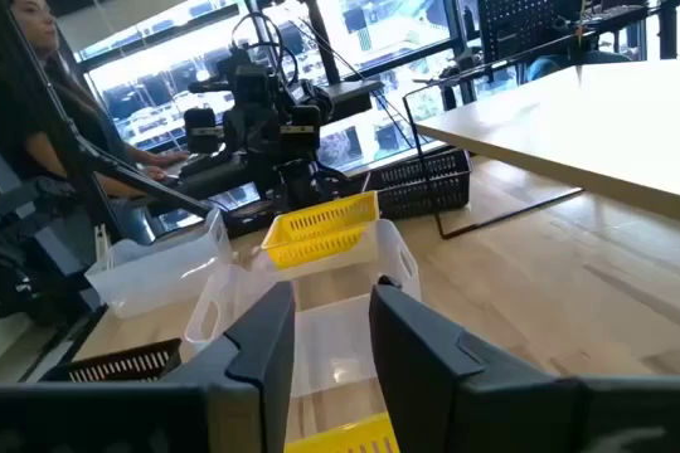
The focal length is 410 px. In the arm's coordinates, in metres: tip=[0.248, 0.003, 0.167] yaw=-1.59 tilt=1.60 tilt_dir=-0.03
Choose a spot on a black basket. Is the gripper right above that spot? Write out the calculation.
Black basket: at (141, 364)
Going straight down, the gripper lands: below the picture
Offset right in the picture ≈ -0.209 m
Offset up in the picture ≈ 0.228 m
Picture right, in the arm's axes = (cos(yaw), sin(yaw)) = (cos(-1.59), sin(-1.59)) = (-0.019, -1.000)
Picture up, in the arm's axes = (-sin(yaw), cos(yaw)) = (1.000, -0.019)
Move = offset right × picture right + offset up × picture up = -0.209 × (-0.019, -1.000) + 0.228 × (1.000, -0.019) = (0.232, 0.205) m
Goal = tip + move = (0.248, 0.003) + (0.232, 0.205) = (0.480, 0.208) m
Distance to move = √(0.232² + 0.205²) = 0.310 m
Lined up (within 0.02 m)? 0.310 ≥ 0.02, so no
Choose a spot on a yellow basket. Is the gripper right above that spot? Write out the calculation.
Yellow basket: at (323, 234)
Going straight down, the gripper lands: below the picture
Offset right in the picture ≈ -0.014 m
Offset up in the picture ≈ 0.378 m
Picture right, in the arm's axes = (cos(yaw), sin(yaw)) = (cos(-1.59), sin(-1.59)) = (-0.019, -1.000)
Picture up, in the arm's axes = (-sin(yaw), cos(yaw)) = (1.000, -0.019)
Move = offset right × picture right + offset up × picture up = -0.014 × (-0.019, -1.000) + 0.378 × (1.000, -0.019) = (0.378, 0.007) m
Goal = tip + move = (0.248, 0.003) + (0.378, 0.007) = (0.626, 0.010) m
Distance to move = √(0.378² + 0.007²) = 0.378 m
Lined up (within 0.02 m)? 0.378 ≥ 0.02, so no
